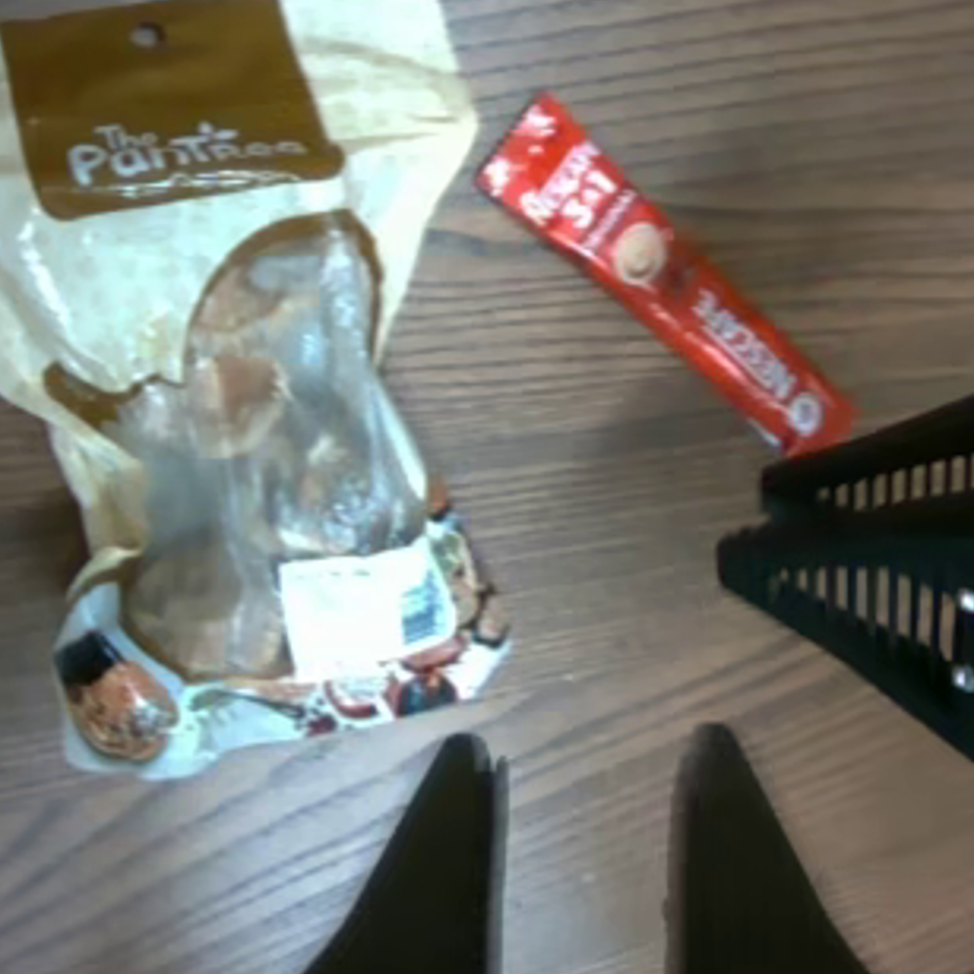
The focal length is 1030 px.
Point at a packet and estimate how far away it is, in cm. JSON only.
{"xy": [134, 181], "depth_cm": 23.4}
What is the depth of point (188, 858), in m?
0.319
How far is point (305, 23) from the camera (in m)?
0.273
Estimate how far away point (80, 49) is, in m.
0.250
